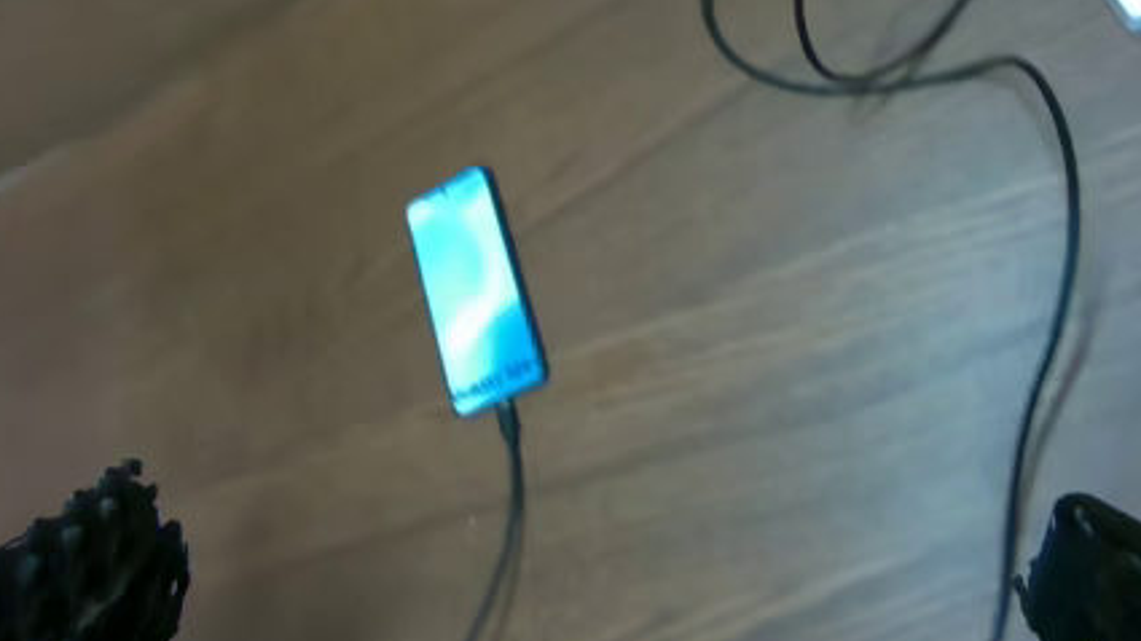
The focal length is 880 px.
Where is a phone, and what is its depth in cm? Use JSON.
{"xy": [463, 248], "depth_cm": 59.6}
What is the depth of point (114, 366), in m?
0.777
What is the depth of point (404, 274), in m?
0.631
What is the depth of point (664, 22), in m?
0.563
